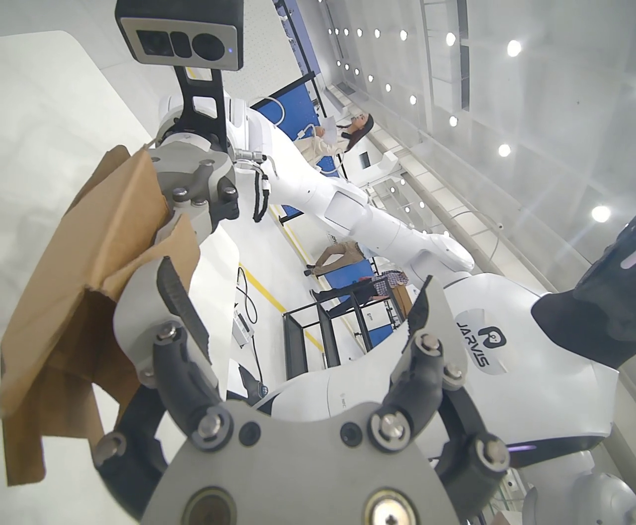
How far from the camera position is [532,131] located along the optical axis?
110.30 inches

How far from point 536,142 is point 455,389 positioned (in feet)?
14.196

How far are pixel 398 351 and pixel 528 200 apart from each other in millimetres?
4374

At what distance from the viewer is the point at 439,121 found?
4.272m

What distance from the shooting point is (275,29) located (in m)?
2.031

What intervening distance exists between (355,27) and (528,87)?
13.975ft

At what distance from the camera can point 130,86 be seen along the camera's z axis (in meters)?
1.446

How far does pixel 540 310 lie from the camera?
34.1 centimetres

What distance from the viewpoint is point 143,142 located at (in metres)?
0.479

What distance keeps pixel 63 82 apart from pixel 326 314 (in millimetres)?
2190

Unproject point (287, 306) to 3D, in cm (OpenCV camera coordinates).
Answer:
(-17.6, 42.7, 259.5)

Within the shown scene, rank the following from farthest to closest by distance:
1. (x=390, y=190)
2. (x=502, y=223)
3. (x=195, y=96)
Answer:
(x=390, y=190) > (x=502, y=223) > (x=195, y=96)

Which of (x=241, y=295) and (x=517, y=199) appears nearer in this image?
(x=241, y=295)

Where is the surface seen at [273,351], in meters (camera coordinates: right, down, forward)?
(-0.258, 0.702, 1.974)

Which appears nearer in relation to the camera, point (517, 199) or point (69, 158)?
point (69, 158)

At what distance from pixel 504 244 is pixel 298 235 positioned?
3459 mm

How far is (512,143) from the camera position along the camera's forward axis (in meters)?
3.149

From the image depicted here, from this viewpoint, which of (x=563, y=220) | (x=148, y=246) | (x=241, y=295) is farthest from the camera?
(x=563, y=220)

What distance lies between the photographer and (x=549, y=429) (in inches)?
10.59

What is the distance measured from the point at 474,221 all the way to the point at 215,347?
5.075 meters

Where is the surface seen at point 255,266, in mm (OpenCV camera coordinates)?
(-462, 1, 2276)

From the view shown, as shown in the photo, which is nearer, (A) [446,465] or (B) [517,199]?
(A) [446,465]

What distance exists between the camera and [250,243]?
2.375 m
